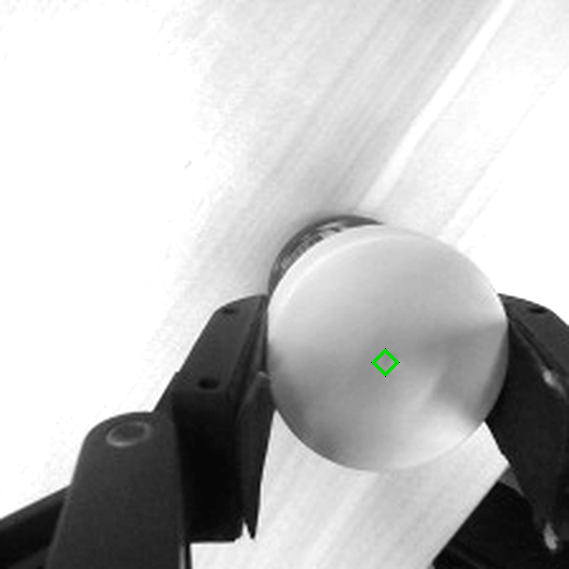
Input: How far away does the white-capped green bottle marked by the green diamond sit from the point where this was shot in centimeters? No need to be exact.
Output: ~9 centimetres
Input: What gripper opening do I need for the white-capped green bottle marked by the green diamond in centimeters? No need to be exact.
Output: ~4 centimetres
